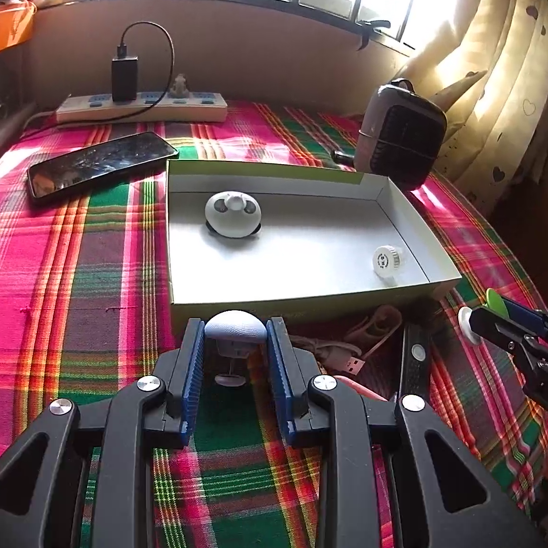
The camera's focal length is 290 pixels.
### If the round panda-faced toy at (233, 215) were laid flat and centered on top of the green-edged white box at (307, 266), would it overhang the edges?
No

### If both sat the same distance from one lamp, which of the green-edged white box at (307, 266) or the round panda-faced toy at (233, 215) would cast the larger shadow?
The green-edged white box

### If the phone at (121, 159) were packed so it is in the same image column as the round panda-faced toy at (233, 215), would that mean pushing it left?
No

